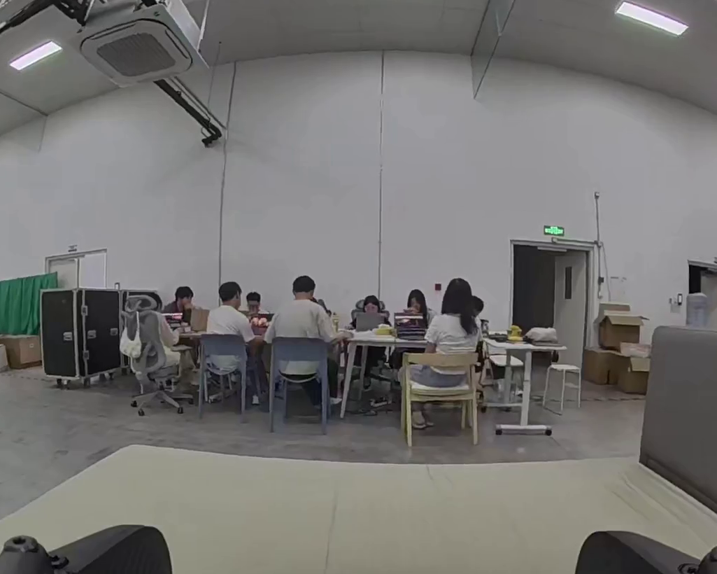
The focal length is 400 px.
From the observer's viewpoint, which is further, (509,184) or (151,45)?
(509,184)

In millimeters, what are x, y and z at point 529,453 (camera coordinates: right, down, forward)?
(1221, 1157, 2473)

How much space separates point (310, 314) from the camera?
124.38 inches

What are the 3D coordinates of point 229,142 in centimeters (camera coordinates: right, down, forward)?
(-213.3, -244.3, 621.0)

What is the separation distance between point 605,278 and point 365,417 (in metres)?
4.783

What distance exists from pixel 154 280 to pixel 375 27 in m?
5.384

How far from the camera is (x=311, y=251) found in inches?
237.99

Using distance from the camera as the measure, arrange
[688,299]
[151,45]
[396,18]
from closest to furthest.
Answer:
[151,45]
[688,299]
[396,18]

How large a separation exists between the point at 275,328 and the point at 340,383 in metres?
0.966

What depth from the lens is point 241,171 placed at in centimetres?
617.1

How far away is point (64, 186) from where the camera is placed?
6372 mm

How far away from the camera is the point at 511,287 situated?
5855mm

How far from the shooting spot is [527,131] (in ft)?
19.399

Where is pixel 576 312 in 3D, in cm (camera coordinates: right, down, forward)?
(371.2, 34.1, 613.1)

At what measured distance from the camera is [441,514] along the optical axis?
2.935ft

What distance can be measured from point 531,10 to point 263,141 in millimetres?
4533

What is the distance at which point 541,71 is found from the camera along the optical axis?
5.916 meters

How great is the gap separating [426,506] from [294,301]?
8.137 feet

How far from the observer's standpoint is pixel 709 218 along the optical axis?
18.479 feet

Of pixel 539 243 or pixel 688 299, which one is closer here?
pixel 688 299

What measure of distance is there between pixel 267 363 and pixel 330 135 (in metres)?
4.010

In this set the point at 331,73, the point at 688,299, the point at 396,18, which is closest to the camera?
the point at 688,299

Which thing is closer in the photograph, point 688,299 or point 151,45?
point 151,45
